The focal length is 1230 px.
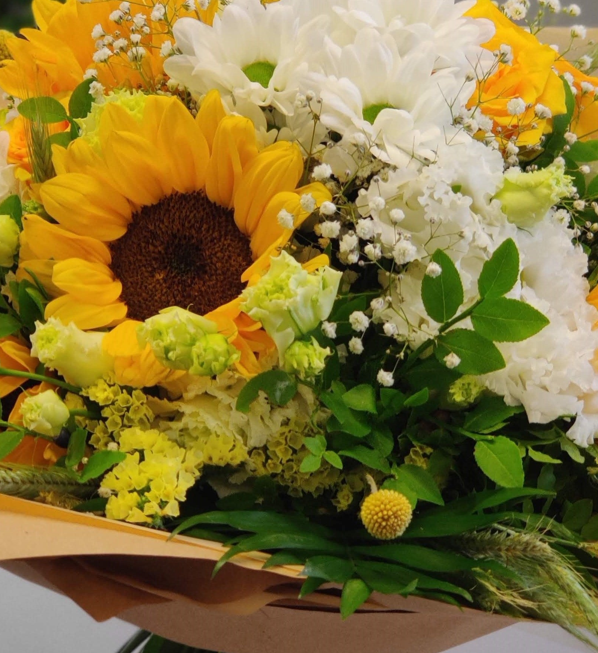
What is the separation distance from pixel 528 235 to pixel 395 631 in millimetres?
203

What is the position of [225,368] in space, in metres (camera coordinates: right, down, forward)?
(-0.03, 0.02, 0.55)

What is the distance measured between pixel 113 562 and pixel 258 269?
151 millimetres

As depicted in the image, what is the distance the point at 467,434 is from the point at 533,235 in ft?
0.35

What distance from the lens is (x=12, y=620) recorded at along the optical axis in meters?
1.12

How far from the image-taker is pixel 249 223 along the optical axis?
605 mm

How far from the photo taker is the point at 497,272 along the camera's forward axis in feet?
1.83

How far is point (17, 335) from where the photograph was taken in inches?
24.6

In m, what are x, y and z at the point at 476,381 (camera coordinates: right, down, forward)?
(0.08, 0.03, 0.58)

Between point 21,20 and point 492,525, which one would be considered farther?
point 21,20

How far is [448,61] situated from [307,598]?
273 millimetres

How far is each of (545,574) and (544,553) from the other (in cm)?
1

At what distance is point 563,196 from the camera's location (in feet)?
1.95

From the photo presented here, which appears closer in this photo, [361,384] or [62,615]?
[361,384]

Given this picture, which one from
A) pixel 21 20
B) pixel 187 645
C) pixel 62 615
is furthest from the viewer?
pixel 21 20

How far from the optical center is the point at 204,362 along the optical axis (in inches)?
21.2

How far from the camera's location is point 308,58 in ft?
1.97

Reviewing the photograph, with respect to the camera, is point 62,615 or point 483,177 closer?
point 483,177

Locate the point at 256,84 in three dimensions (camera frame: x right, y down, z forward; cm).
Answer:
(-2, -12, 60)

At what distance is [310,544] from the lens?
541mm

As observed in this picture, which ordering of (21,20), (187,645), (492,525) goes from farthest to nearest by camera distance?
(21,20), (187,645), (492,525)

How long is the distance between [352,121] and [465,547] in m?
0.20

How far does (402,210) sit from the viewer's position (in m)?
0.57
